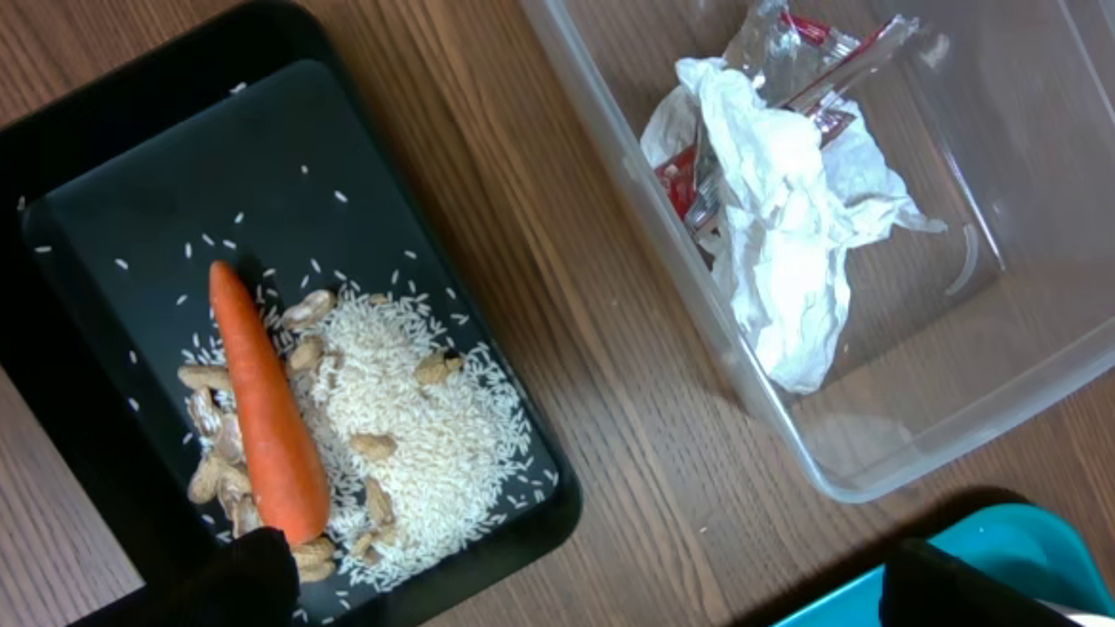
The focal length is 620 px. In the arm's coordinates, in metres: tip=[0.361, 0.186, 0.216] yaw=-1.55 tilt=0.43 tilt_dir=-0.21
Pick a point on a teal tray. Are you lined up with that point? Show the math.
Teal tray: at (1018, 544)
Where the gripper would land: (546, 393)
Error right in the picture: about 0.255 m
Error up in the picture: about -0.082 m
Picture right, in the arm's axes = (cos(yaw), sin(yaw)) = (cos(-1.55), sin(-1.55)) = (0.021, -1.000)
Picture up, in the arm's axes = (-sin(yaw), cos(yaw)) = (1.000, 0.021)
Move = error right * picture right + error up * picture up = 0.255 * (0.021, -1.000) + (-0.082) * (1.000, 0.021) = (-0.077, -0.257) m
New position = tip + move = (0.361, 0.186) + (-0.077, -0.257) = (0.284, -0.071) m
Length of the move = sqrt((-0.077)^2 + (-0.257)^2) = 0.268 m
Lined up (within 0.02 m)? 0.268 >= 0.02, so no
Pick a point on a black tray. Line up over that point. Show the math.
Black tray: at (128, 172)
Where the gripper would land: (546, 393)
Error right in the picture: about -0.199 m
Error up in the picture: about 0.106 m
Picture right, in the arm's axes = (cos(yaw), sin(yaw)) = (cos(-1.55), sin(-1.55)) = (0.021, -1.000)
Picture up, in the arm's axes = (-sin(yaw), cos(yaw)) = (1.000, 0.021)
Move = error right * picture right + error up * picture up = -0.199 * (0.021, -1.000) + 0.106 * (1.000, 0.021) = (0.102, 0.201) m
New position = tip + move = (0.361, 0.186) + (0.102, 0.201) = (0.463, 0.387) m
Length of the move = sqrt(0.102^2 + 0.201^2) = 0.225 m
Lined up before the move (within 0.02 m)? 0.225 >= 0.02, so no
